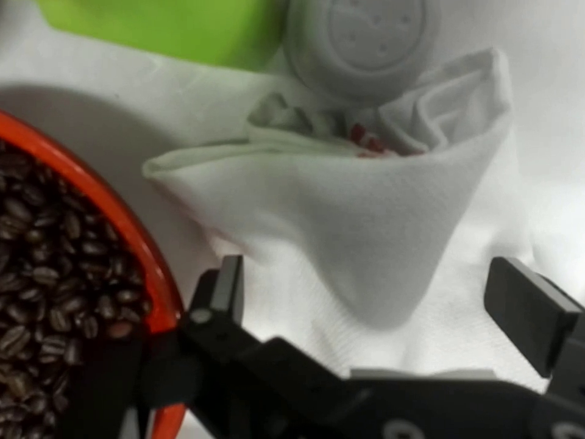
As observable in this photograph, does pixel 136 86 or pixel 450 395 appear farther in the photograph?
pixel 136 86

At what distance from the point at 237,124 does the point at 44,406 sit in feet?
0.450

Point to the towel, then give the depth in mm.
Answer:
(376,226), 149 mm

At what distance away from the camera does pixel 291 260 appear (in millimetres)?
163

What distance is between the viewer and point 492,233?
0.564 feet

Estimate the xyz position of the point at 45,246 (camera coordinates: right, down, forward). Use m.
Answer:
(-0.091, 0.010, 0.163)

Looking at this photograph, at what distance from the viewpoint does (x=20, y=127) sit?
0.127m

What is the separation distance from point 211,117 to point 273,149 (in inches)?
1.44

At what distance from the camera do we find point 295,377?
0.086 metres

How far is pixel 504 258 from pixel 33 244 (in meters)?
0.168

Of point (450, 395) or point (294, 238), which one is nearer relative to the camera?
point (450, 395)

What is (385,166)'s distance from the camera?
0.139 metres

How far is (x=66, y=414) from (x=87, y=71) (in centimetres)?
13.1

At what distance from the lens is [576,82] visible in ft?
0.526

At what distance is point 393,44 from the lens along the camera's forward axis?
0.093 metres

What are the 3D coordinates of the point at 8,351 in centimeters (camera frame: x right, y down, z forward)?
(-11.1, 5.2, 17.1)

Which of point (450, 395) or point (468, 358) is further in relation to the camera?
point (468, 358)

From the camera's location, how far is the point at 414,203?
0.145 meters
